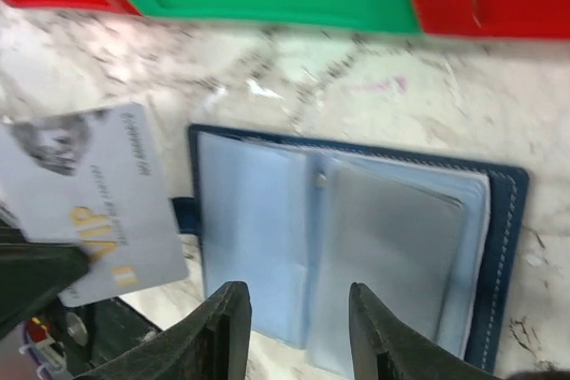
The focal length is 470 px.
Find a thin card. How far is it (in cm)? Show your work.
Position in the image: (75, 166)
Edges: (18, 221), (163, 182)
Size in pixels = √((163 - 18)² + (221 - 182)²) = 150 px
True size ≈ 5.3 cm
Depth = focal length × true size / size in pixels = 470 × 5.3 / 150 = 16.6 cm
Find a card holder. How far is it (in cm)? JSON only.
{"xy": [239, 177], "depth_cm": 20.8}
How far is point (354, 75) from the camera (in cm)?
17.5
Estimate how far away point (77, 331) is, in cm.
37.3
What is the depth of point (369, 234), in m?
0.18
